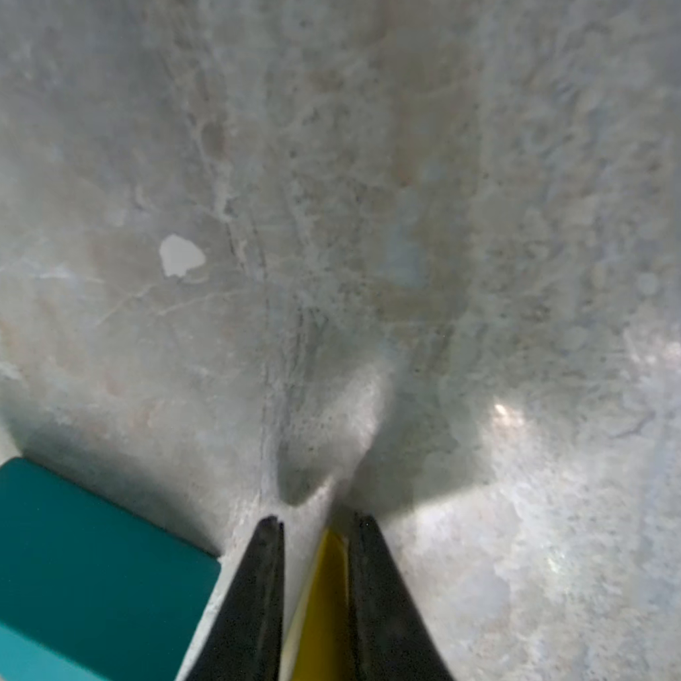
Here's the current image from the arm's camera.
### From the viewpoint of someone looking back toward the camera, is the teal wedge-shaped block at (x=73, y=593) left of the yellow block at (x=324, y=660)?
No

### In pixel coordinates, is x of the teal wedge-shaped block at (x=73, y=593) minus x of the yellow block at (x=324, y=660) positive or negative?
Negative

